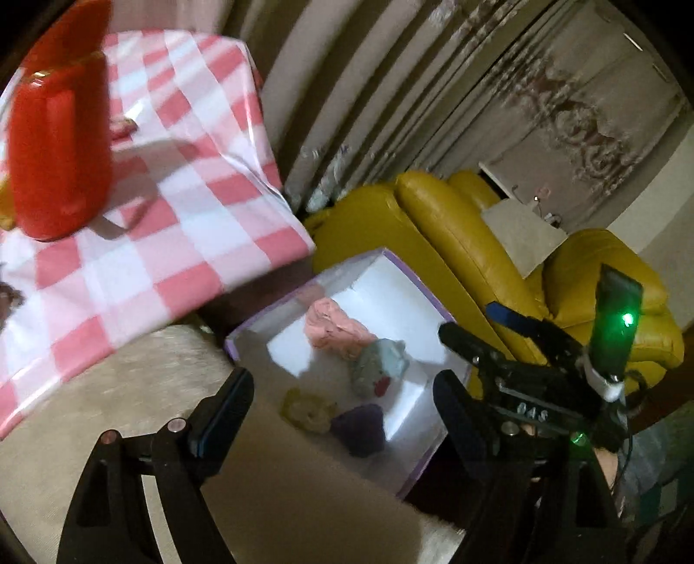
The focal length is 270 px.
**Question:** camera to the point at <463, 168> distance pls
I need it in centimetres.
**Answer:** about 142.2 centimetres

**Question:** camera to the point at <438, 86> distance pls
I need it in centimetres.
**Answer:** about 83.8 centimetres

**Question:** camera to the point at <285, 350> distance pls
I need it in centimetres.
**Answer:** about 37.1 centimetres

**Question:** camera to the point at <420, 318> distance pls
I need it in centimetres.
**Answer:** about 45.1 centimetres

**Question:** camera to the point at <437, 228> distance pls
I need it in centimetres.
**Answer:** about 54.1 centimetres

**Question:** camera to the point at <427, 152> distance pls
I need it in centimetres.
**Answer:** about 145.3 centimetres

